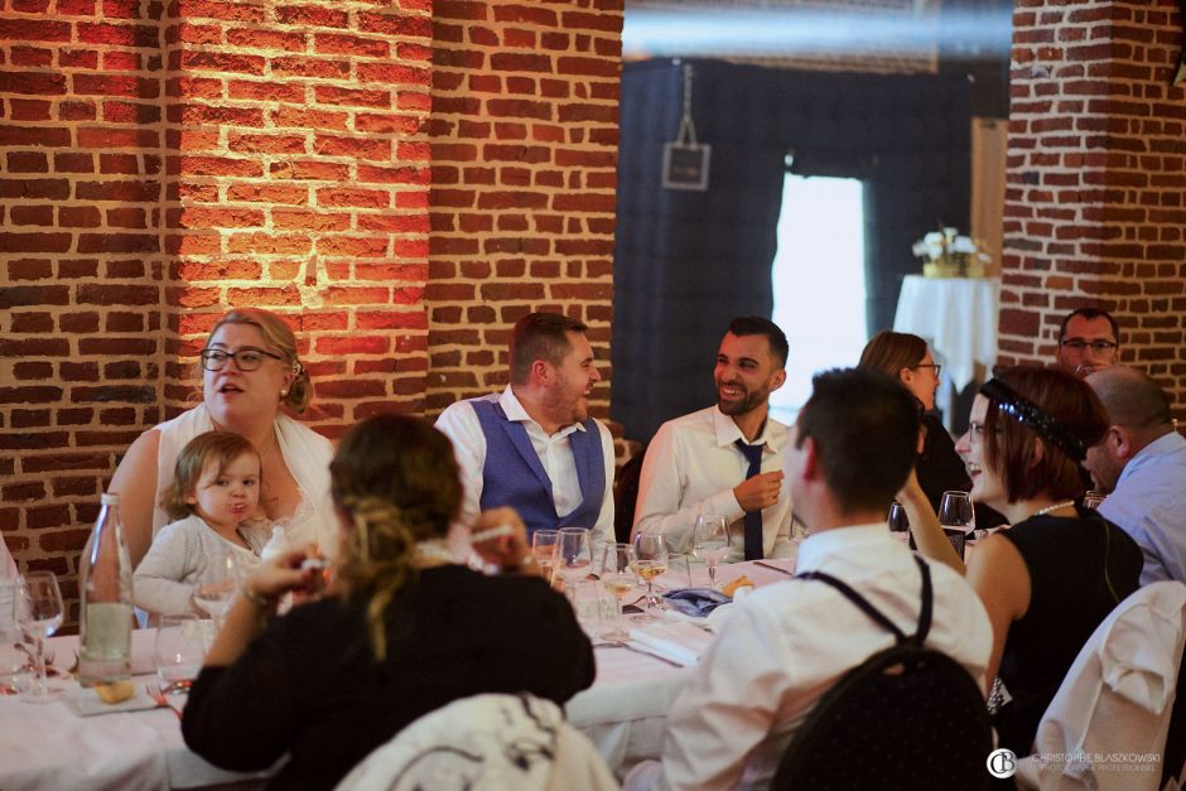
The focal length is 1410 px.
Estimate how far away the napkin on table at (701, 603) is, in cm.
330.1
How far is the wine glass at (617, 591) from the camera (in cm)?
315.8
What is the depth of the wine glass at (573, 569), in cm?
311.1
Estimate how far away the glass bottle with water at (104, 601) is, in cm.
257.2
